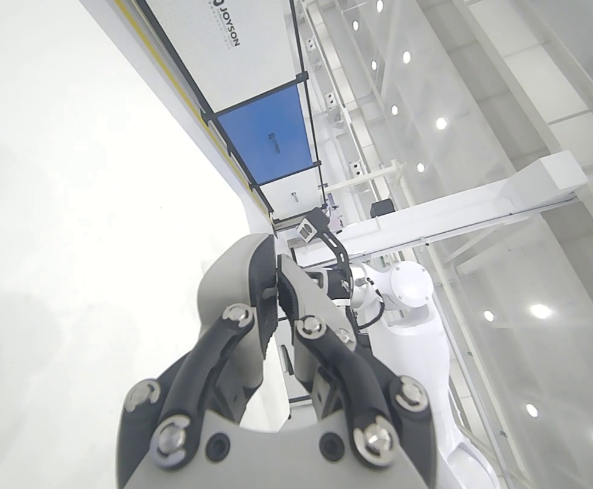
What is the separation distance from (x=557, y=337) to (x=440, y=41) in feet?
12.343

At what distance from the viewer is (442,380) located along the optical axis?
17.00 inches

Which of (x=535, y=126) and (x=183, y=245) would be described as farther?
(x=535, y=126)

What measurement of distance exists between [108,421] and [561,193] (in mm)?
3291

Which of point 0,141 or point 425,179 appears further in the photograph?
point 425,179

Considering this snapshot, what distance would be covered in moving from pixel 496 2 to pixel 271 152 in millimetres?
2804

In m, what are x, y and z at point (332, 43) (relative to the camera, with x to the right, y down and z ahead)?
(0.636, -3.626, 5.068)

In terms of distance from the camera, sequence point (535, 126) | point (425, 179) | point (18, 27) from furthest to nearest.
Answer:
point (425, 179) > point (535, 126) > point (18, 27)

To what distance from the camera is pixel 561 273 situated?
9.810ft

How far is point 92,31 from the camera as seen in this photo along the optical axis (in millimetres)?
290

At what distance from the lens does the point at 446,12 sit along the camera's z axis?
11.290 ft

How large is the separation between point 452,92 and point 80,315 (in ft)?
14.758

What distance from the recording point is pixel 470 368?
174.56 inches

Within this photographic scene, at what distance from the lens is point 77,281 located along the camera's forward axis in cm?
20.1

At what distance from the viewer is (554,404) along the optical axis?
3.281 m

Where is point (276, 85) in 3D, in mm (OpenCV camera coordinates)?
(-150, -1170, 2036)

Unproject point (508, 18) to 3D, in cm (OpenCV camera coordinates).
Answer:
(211.0, -225.2, 284.2)

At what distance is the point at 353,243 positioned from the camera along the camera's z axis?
10.666 ft

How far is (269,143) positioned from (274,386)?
224.9 cm

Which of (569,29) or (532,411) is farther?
(532,411)

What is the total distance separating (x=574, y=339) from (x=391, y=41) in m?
4.503

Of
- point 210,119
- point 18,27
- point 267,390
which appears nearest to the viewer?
point 18,27

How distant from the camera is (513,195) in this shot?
2.803m
